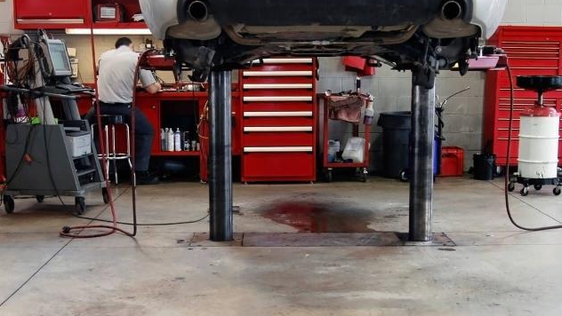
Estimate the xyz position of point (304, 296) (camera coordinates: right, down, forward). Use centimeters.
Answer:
(10, 60, 297)

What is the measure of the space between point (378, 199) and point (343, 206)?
48cm

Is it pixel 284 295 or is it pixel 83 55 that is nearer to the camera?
pixel 284 295

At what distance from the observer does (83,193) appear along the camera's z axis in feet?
16.5

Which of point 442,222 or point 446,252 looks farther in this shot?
point 442,222

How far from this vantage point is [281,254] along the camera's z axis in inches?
147

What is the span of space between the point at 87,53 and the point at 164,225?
144 inches

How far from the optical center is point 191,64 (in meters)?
3.10

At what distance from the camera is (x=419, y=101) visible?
3869 mm

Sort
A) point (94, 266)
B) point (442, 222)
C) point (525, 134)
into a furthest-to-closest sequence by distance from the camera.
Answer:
point (525, 134)
point (442, 222)
point (94, 266)

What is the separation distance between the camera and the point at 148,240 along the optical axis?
4175 mm

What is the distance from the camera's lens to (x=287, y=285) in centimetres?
315

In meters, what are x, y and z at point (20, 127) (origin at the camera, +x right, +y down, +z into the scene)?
(-1.88, -0.22, 5.07)

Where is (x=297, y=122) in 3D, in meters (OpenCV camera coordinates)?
(0.16, -0.34, 6.73)

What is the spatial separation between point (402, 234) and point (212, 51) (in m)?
1.79

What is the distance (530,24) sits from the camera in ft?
24.7

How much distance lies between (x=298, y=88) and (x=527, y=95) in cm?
250

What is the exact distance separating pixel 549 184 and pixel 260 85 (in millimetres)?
2800

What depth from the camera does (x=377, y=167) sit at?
25.0ft

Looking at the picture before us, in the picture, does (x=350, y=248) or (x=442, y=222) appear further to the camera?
(x=442, y=222)

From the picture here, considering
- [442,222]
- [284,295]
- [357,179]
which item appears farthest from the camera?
[357,179]

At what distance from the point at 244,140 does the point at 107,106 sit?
4.42 feet

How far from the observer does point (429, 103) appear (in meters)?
3.86
